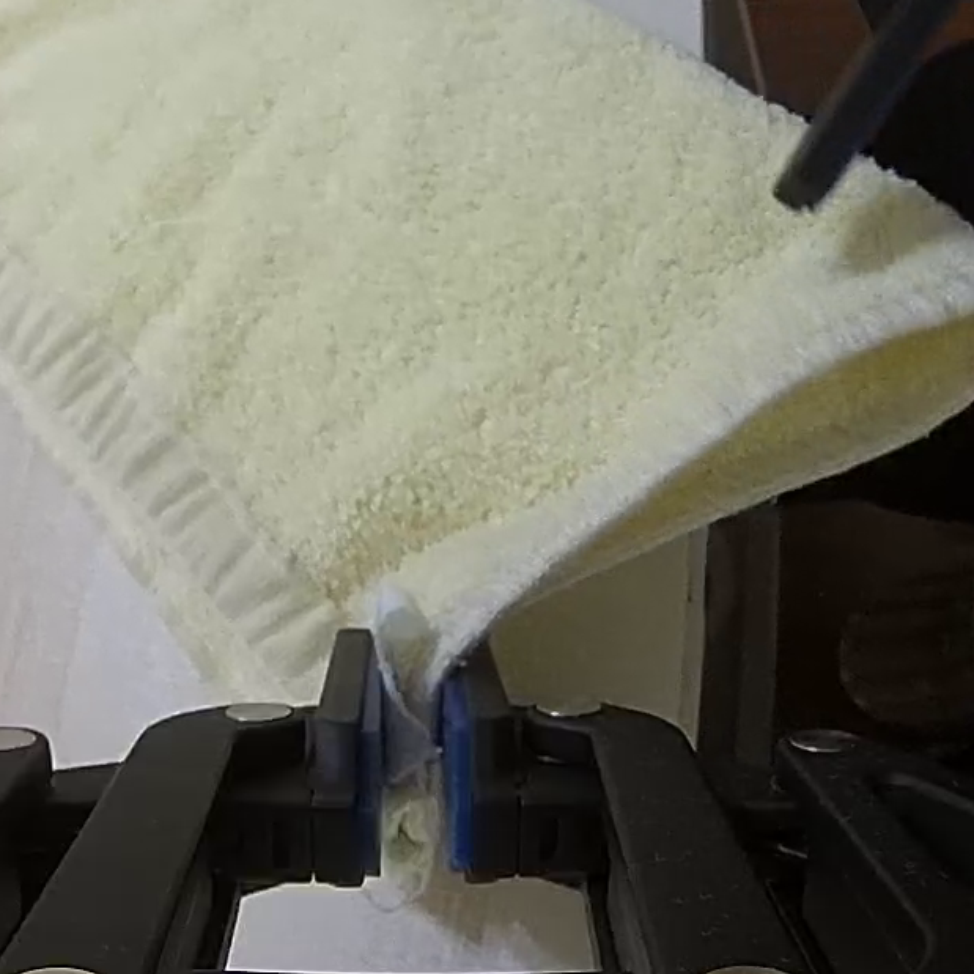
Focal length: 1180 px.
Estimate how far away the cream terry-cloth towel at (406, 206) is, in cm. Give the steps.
Actual size ≈ 14.0 cm
Edges: (56, 457), (644, 36)
Size in the image = sqrt((644 - 56)^2 + (457 - 36)^2) = 723 px
Distance = focal length * actual size / size in the image = 1180 * 14.0 / 723 = 22.8 cm
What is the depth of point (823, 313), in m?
0.16
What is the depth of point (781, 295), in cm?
17.1
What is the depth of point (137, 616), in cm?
21.1
